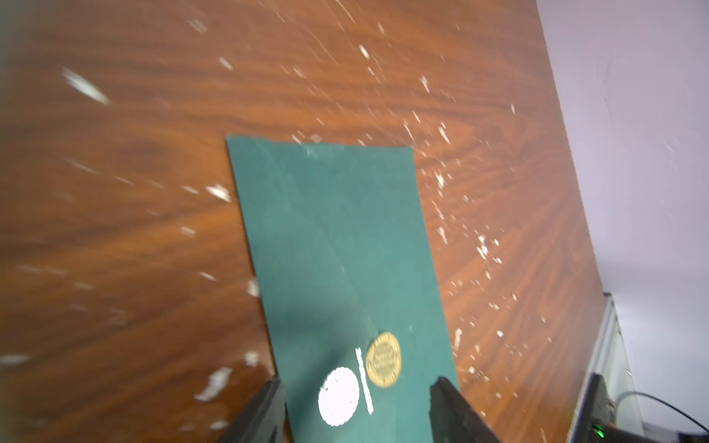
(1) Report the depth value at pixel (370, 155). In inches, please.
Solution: 5.5 in
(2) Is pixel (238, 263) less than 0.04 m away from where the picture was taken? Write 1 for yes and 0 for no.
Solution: 0
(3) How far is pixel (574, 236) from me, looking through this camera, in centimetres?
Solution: 38.4 cm
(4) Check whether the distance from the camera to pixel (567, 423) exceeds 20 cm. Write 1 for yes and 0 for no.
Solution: 1
